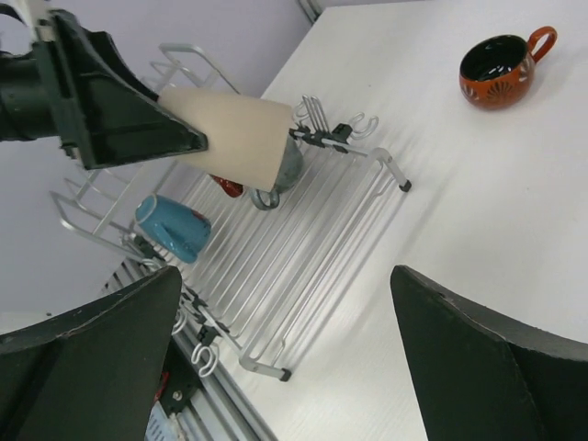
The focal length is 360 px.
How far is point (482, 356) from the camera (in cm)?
8.0
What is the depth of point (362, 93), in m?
0.62
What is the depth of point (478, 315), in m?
0.09
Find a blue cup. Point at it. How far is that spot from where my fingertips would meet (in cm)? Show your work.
Where the fingertips would meet: at (284, 272), depth ≈ 14.9 cm
Blue cup: at (175, 230), depth ≈ 55.8 cm
Ahead = object depth − fingertip depth = 55.8 − 14.9 = 40.9 cm
Right of the fingertips ≈ -18.1 cm
Down from the fingertips ≈ -1.0 cm
Straight-line distance = √(ahead² + right² + down²) = √(40.9² + (-18.1)² + (-1.0)²) = 44.7 cm
